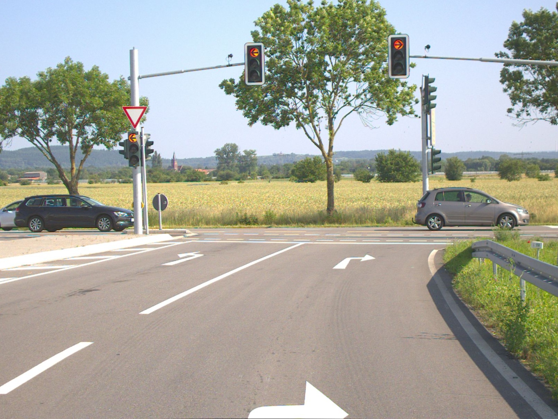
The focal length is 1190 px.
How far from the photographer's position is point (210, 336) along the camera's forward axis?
41.2ft

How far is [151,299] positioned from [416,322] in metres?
4.39

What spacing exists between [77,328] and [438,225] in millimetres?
31838

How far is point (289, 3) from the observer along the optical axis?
63.6 metres

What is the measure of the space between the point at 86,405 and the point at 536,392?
347 cm

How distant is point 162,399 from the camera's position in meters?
8.64

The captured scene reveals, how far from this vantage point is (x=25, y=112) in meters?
65.2

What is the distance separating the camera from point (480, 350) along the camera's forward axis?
11841 millimetres

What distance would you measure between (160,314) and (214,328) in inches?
65.6

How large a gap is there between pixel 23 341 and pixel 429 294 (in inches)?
321

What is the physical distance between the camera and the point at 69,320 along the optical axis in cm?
1396

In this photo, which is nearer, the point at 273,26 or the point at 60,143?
the point at 273,26

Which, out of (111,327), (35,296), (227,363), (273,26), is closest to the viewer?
(227,363)

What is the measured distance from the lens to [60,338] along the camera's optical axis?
12.2 metres

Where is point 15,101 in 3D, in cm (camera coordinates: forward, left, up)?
(6376, 1409, 577)

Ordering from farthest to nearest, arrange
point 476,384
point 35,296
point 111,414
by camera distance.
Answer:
point 35,296 → point 476,384 → point 111,414

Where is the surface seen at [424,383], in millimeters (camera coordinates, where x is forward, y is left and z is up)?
(9619, -1168, -1387)

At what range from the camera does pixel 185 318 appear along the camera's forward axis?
14.3 m

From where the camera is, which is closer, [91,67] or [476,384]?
[476,384]

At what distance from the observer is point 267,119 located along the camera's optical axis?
2583 inches

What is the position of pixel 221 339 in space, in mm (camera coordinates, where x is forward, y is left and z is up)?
(12304, 594, -1328)

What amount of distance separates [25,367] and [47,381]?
71cm

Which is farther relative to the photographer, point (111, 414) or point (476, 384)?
point (476, 384)
